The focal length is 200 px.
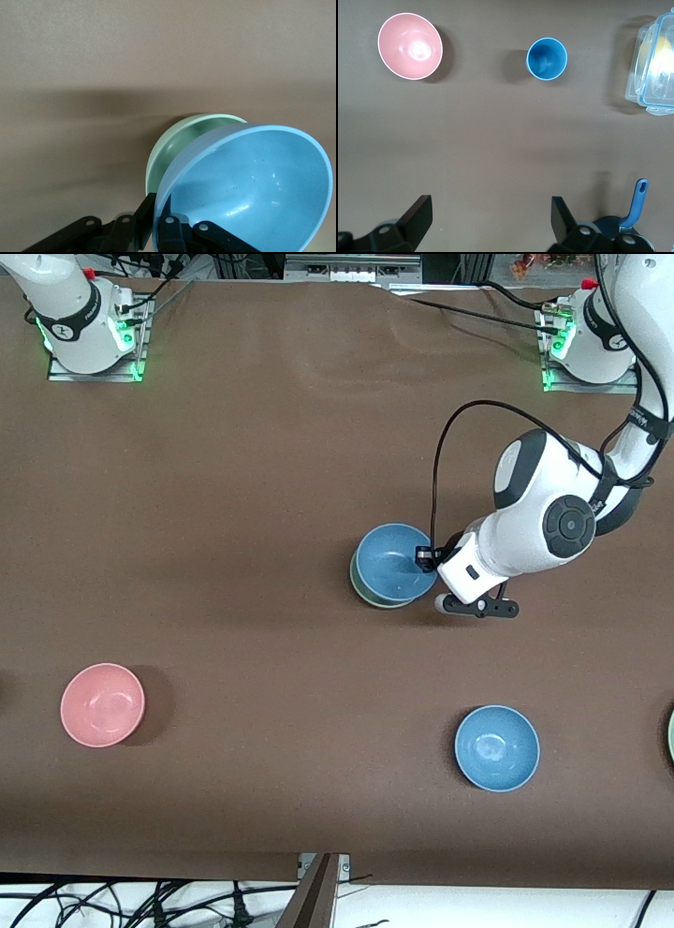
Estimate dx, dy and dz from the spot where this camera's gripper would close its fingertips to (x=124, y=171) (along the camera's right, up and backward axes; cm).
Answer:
(-4.3, 1.1, -7.5)

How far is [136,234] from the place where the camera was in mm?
105

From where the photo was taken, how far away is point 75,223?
0.366 ft

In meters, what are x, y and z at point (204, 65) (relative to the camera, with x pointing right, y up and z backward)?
(0.040, 0.072, -0.233)

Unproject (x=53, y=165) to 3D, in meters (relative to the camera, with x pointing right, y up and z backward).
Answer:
(-0.121, -0.038, -0.210)

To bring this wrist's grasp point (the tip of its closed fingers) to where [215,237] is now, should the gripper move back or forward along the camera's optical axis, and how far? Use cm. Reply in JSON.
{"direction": "back", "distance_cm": 6.4}

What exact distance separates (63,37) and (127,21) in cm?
6.1

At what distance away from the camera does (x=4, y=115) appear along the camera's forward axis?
0.184m

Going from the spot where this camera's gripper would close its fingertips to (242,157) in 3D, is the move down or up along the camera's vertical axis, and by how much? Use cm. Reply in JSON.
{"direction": "up", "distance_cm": 3.8}

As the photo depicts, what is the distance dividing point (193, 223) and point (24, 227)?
187 mm

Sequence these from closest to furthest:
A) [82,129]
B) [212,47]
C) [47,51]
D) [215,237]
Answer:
[215,237], [47,51], [82,129], [212,47]

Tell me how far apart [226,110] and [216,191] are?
0.120 m

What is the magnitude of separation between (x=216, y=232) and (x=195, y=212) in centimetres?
7.0

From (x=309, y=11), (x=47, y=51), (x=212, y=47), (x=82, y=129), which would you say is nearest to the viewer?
(x=47, y=51)

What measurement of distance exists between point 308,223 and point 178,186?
0.320 feet

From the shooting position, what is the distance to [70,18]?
0.586 feet

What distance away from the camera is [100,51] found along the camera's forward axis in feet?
0.636

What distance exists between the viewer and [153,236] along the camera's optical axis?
0.427ft

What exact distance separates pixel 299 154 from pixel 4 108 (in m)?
0.247

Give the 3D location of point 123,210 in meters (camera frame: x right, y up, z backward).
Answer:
(-0.058, -0.104, -0.255)

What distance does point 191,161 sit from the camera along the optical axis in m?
0.118

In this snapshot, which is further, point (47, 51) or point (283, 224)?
point (47, 51)

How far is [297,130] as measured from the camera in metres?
0.133

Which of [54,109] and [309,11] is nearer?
[54,109]

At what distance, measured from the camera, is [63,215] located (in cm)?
23.0

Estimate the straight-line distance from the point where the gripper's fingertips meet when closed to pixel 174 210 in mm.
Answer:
15
